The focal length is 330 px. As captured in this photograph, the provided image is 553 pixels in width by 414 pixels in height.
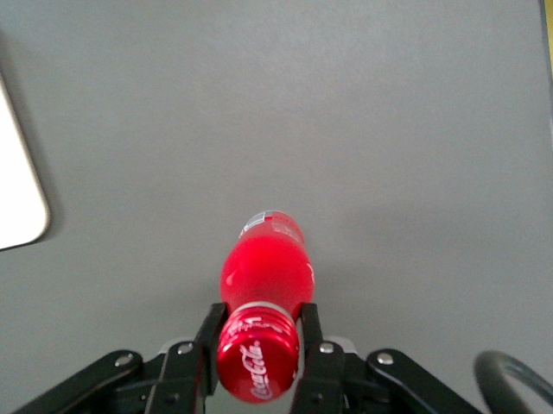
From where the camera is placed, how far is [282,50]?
0.350m

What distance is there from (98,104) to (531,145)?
0.478m

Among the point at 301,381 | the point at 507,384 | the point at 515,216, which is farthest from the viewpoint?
the point at 507,384

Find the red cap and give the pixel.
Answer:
[257,352]

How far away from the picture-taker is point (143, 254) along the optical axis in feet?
1.271

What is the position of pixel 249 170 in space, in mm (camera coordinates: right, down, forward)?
(-35, -41, 371)

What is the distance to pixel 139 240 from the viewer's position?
0.385 m

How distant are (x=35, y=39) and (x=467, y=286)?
1.821 feet

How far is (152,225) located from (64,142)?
0.133m

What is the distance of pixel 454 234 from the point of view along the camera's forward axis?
15.05 inches

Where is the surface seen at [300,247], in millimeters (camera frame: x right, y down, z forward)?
(11, 22, 185)

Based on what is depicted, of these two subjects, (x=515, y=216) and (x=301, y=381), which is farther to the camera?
(x=515, y=216)

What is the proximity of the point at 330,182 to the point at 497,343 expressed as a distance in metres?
0.289

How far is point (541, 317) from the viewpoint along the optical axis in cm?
39.9

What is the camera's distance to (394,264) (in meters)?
0.388

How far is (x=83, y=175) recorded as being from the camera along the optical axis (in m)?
0.373

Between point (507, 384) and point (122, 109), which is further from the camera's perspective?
point (507, 384)

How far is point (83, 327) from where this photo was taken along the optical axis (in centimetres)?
40.3
